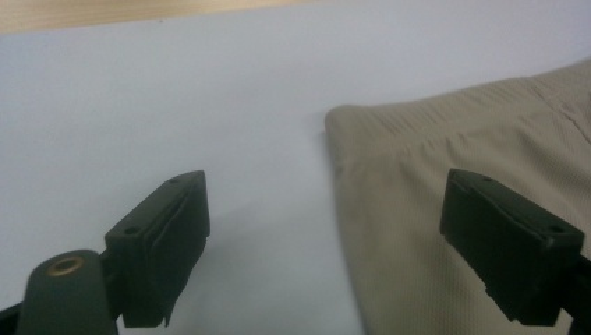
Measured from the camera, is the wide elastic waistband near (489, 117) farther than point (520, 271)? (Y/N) Y
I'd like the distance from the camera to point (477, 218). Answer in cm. 8 centimeters or so.
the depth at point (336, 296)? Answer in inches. The depth is 4 inches.
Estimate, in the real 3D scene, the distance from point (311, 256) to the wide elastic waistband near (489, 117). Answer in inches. Straight line: 5 inches.
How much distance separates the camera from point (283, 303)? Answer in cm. I'd say 10 centimeters.
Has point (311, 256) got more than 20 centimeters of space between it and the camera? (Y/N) N
